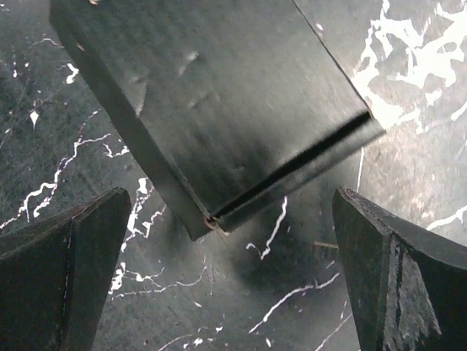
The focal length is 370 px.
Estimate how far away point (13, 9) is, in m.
0.192
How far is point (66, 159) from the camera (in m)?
0.192
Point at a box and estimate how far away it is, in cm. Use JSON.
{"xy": [228, 97], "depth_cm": 14.9}
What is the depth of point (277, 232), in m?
0.178
